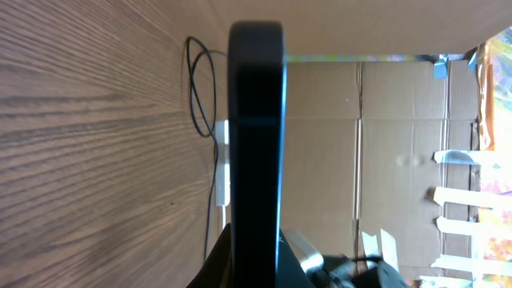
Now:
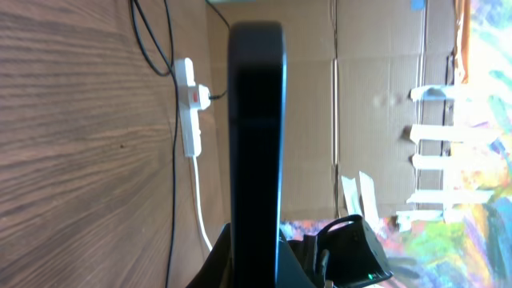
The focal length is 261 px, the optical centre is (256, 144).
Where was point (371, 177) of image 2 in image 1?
[393, 236]
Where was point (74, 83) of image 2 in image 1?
[149, 158]
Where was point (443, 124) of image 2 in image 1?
[469, 189]
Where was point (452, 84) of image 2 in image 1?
[477, 149]
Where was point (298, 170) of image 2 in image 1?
[319, 222]
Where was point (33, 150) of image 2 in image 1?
[120, 215]
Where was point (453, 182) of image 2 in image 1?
[482, 250]
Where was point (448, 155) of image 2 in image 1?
[476, 221]
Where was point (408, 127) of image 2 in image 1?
[432, 189]
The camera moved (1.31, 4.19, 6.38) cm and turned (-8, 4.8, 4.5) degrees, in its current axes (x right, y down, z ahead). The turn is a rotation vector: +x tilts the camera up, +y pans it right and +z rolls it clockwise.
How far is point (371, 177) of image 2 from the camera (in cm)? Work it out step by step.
Match in image 1: (393, 236)
Lens distortion: small
With the camera's turn undone = (393, 236) rotated by (8, -4.8, -4.5) degrees = (367, 185)
Shift in y = 185 - 177 = 8 px, too small to triangulate
Depth by eye ~ 99.0 cm
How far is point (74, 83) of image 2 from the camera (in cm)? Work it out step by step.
Match in image 1: (149, 158)
Lens distortion: small
With the camera's turn undone = (149, 158) rotated by (8, -4.8, -4.5) degrees = (123, 131)
Shift in x = 123 - 74 = 49 px
Pixels from centre = 123 - 256 = -133 px
Depth = (focal length * move right - pixels from centre * move ahead) / shift = (261 * 1.31 - (-133) * 6.38) / 49 = (341.91 - (-848.54)) / 49 = 1190.45 / 49 = 24.3 cm
